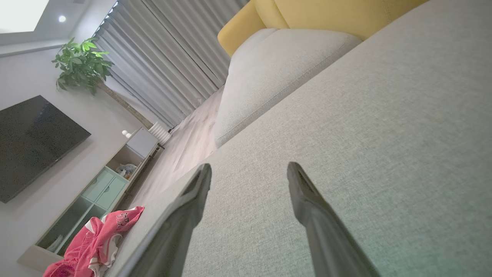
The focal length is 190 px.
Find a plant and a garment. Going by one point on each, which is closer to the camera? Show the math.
Plant: pixel (81, 62), depth ≈ 254.3 cm
Garment: pixel (91, 250), depth ≈ 40.2 cm
Compare the depths: 40.2 < 254.3
Closer to the camera: garment
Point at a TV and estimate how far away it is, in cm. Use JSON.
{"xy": [41, 135], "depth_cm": 198.1}
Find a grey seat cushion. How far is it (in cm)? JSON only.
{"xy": [291, 56], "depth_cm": 62.3}
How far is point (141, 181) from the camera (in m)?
2.612
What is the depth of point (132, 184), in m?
2.810
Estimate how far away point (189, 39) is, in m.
3.216
